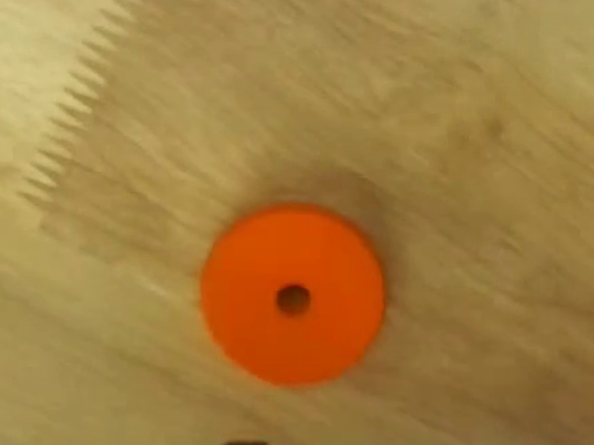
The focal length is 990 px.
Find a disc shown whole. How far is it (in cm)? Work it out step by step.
Location: (294, 341)
Edges: (199, 295), (386, 295)
Span in pixels = 386 - 199 = 187 px
True span ~ 3.6 cm
Distance = focal length * true span / span in pixels = 990 * 3.6 / 187 = 19.1 cm
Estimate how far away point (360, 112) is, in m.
0.191
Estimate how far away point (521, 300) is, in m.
0.207
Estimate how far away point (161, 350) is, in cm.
20.5
